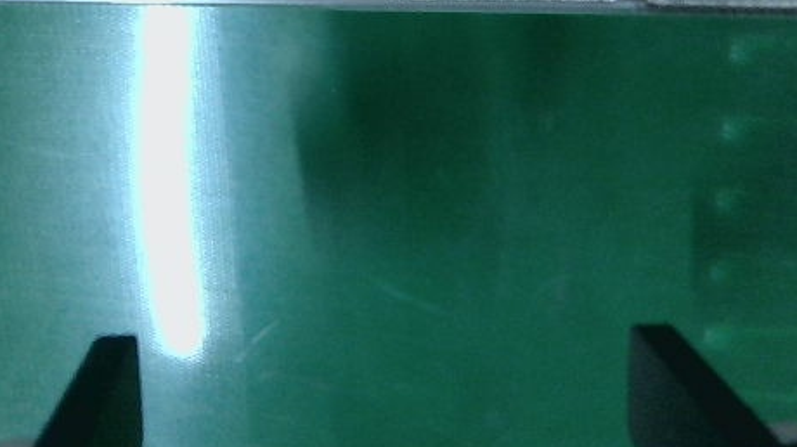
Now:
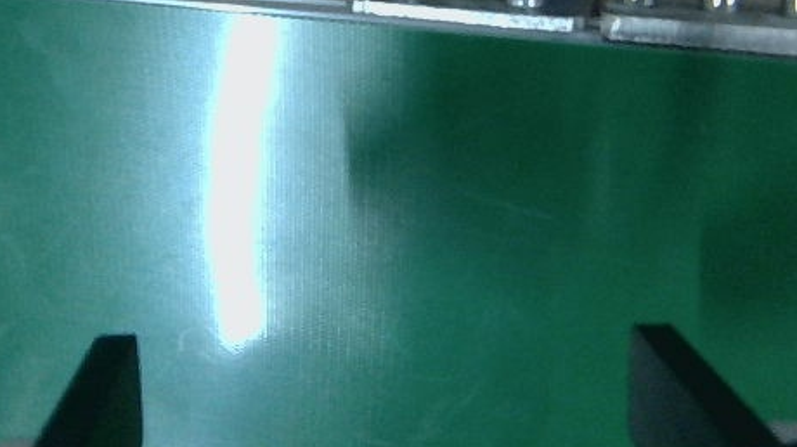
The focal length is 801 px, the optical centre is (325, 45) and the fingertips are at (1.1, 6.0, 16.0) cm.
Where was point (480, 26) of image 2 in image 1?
[525, 2]
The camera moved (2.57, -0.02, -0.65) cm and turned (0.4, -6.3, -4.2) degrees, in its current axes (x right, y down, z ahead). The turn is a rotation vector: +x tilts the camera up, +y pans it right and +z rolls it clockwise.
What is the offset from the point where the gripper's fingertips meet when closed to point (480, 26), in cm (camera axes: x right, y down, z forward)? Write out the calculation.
Same point in image 1: (525, 2)
Lens distortion: small
Corrected for the turn = (525, 2) rotated by (-0.4, 6.3, 4.2) degrees = (624, 25)
Disparity in x = 624 − 480 = 144 px
Pixels from centre = 624 − 325 = 299 px
Depth = (focal length × move right − pixels from centre × move ahead) ÷ disparity = (801 × 2.57 − 299 × (-0.65)) ÷ 144 = (2058.57 − (-194.35)) ÷ 144 = 2252.92 ÷ 144 = 15.6 cm
Right of the camera = (x − centre x) × depth ÷ focal length = (480 − 325) × 15.6 ÷ 801 = 3.0 cm
Down from the camera = (y − centre y) × depth ÷ focal length = (26 − 45) × 15.6 ÷ 801 = -0.4 cm
From the fingertips = (right, down, depth) − fingertips = (3.0, -0.4, 15.6) − (1.1, 6.0, 16.0) = (1.9, -6.4, -0.4) cm
Between the fingers? no
